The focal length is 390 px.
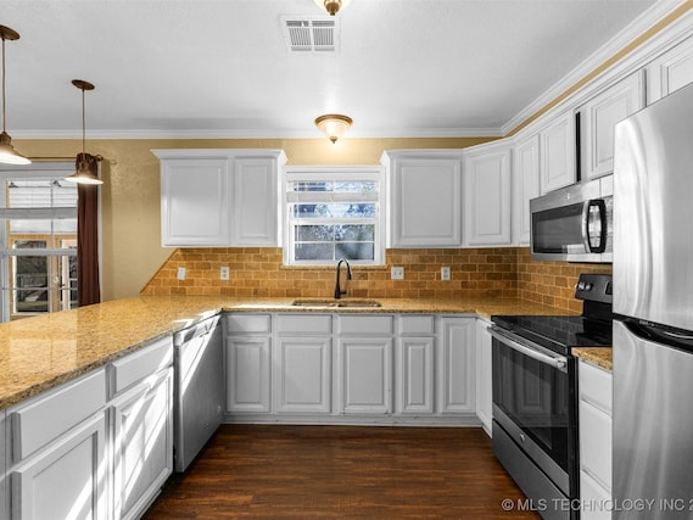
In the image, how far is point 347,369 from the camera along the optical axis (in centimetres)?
286

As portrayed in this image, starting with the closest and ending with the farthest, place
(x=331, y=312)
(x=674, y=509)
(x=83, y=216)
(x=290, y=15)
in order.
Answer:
(x=674, y=509)
(x=290, y=15)
(x=331, y=312)
(x=83, y=216)

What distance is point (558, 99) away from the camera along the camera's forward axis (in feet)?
8.97

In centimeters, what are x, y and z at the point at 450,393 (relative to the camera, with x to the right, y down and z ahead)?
(74, 97, 287)

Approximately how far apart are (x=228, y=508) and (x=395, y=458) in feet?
3.35

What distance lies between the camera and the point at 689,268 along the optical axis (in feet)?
2.89

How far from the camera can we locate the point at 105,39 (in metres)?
2.04

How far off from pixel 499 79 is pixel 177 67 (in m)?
2.02

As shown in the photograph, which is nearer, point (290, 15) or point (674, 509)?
point (674, 509)

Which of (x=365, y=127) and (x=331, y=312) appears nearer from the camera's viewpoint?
(x=331, y=312)

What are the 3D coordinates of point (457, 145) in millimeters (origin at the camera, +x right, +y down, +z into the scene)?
(982, -1017, 3539)

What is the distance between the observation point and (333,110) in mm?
3020

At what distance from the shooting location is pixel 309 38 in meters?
2.03

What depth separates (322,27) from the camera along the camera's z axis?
6.36 ft

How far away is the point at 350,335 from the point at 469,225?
1.29m

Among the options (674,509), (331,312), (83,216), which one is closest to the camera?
(674,509)

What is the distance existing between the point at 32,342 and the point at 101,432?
51 centimetres

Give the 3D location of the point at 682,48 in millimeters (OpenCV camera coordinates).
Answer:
(1286, -812, 1551)

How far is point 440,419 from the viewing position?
9.51ft

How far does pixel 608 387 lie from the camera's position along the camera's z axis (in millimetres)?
1419

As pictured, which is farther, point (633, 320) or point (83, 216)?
point (83, 216)

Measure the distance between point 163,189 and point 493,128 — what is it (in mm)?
2847

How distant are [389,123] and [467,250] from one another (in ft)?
4.24
